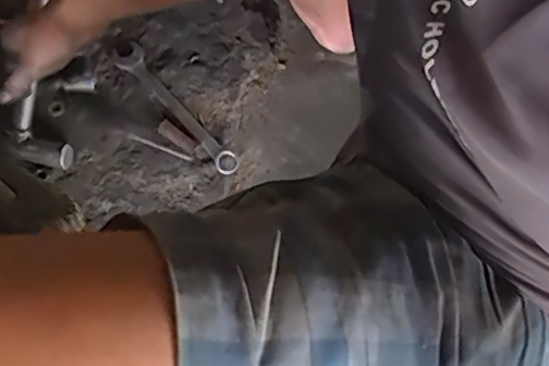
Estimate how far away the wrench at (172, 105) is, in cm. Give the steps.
Edges: (116, 44), (232, 175)
True size across the line of sight ≈ 22.0 cm
Size in the image = √((232 − 116)² + (175 − 44)²) = 175 px
Focal length ≈ 610 px
Depth = focal length × true size / size in the image = 610 × 22.0 / 175 = 76.7 cm
